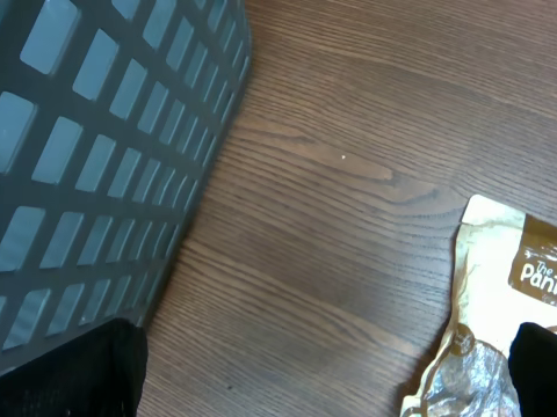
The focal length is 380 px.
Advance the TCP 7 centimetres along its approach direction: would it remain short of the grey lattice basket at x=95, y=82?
Yes

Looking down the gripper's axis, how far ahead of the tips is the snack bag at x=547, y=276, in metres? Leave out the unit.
0.154

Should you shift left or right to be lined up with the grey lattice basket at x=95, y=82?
left

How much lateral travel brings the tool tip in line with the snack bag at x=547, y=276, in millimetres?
right: 167

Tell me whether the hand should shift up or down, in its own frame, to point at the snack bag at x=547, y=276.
down

